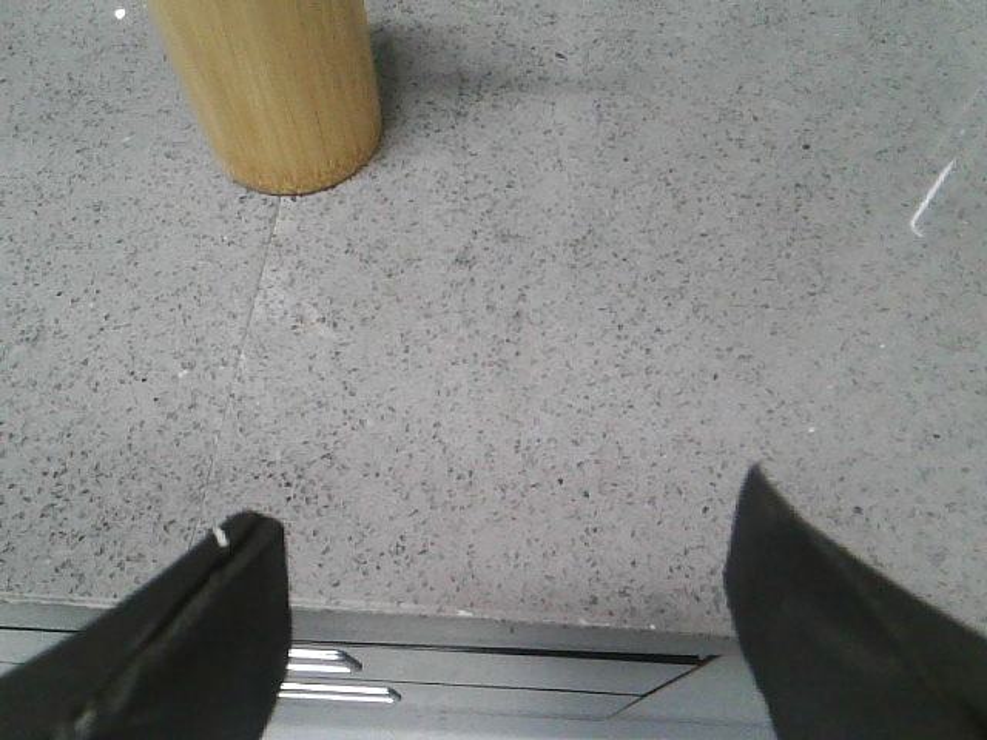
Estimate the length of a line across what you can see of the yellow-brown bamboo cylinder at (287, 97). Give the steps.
Physical span ≈ 7.7 cm
Edges: (187, 97), (377, 97)
Span in pixels = 377 − 187 = 190 px
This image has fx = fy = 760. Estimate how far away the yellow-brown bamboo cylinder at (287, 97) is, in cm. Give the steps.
Depth = focal length × physical span ÷ span in pixels = 760 × 7.7 ÷ 190 = 30.8 cm
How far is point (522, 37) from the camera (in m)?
0.390
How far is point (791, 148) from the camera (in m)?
0.350
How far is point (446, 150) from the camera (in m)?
0.353
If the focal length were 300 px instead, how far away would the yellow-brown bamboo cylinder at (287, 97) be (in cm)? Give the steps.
Depth = focal length × physical span ÷ span in pixels = 300 × 7.7 ÷ 190 = 12.2 cm
